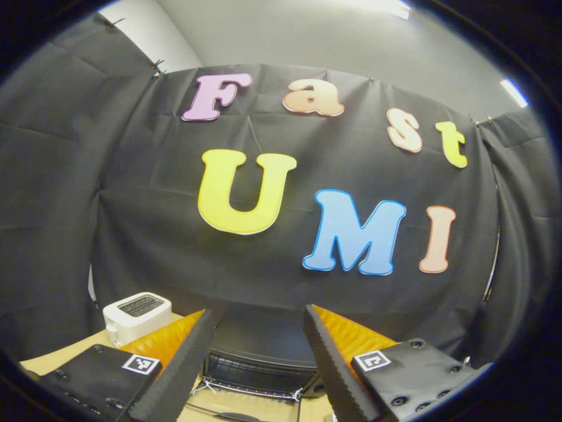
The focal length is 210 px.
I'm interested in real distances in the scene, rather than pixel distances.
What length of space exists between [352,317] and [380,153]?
28.26 inches

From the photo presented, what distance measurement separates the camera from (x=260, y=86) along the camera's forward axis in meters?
0.750

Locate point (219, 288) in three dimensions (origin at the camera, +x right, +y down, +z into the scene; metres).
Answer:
(-0.219, 0.321, 0.679)

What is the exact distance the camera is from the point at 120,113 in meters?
0.672

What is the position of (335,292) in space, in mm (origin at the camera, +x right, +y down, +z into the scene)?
(205, 327, 667)

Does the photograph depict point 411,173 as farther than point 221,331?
Yes

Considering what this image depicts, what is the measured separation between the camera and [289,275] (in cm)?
67.8

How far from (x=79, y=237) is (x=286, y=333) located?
91.1 centimetres

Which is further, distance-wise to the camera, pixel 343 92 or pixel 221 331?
pixel 343 92

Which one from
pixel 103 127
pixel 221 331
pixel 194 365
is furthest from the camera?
pixel 103 127

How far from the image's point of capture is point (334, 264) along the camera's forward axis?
67.8 centimetres

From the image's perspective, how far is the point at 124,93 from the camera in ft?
2.144

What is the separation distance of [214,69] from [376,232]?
1109 mm

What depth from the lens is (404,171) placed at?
703mm

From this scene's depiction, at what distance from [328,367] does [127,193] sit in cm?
94.7

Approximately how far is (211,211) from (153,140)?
47.6 cm

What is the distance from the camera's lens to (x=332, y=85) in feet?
2.412

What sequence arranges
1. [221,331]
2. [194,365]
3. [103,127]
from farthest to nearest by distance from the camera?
[103,127] → [221,331] → [194,365]

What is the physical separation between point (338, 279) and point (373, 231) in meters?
0.227

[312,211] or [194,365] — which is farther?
[312,211]

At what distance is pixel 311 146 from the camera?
72.3 cm

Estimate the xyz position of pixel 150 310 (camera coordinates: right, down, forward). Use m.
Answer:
(-0.377, 0.336, 0.448)

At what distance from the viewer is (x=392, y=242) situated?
0.676 meters
